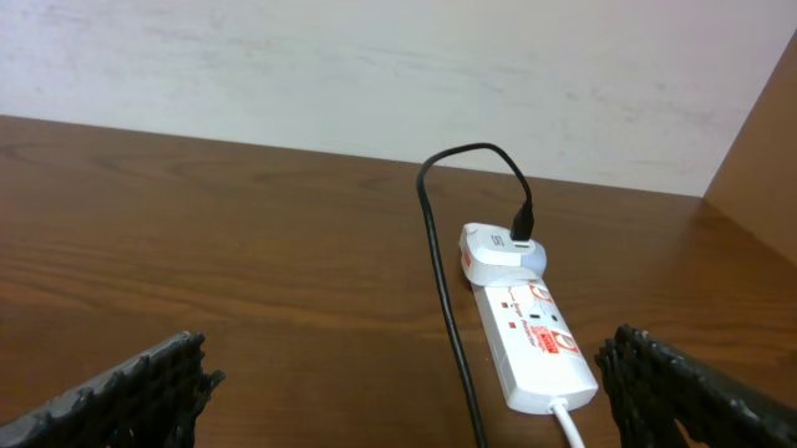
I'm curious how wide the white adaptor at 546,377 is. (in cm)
Approx. 6.3 centimeters.
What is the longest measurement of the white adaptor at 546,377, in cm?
Approx. 15.6 centimeters.
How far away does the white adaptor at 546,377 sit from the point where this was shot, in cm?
Approx. 27.3 centimeters.
